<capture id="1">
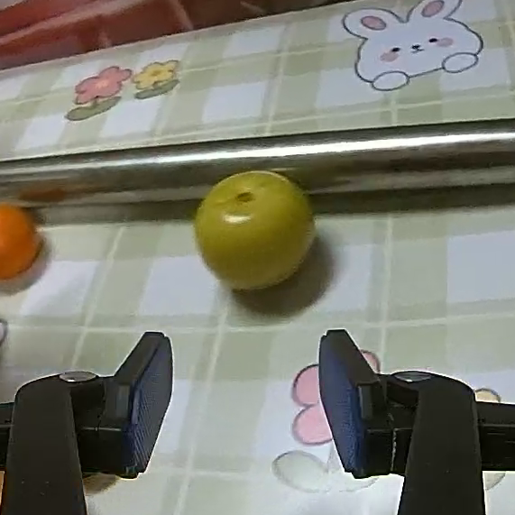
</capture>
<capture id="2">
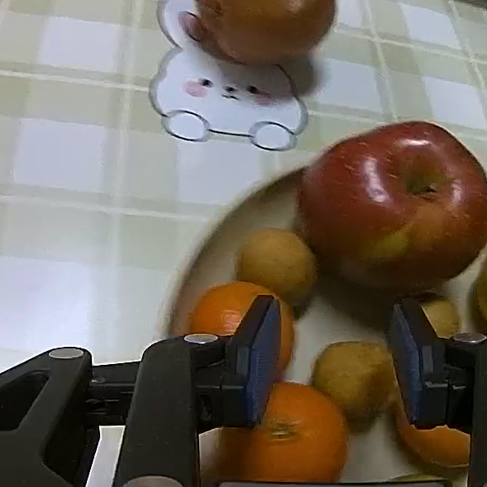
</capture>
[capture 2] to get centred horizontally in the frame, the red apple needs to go left.
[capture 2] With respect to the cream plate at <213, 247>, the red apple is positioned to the right in the frame.
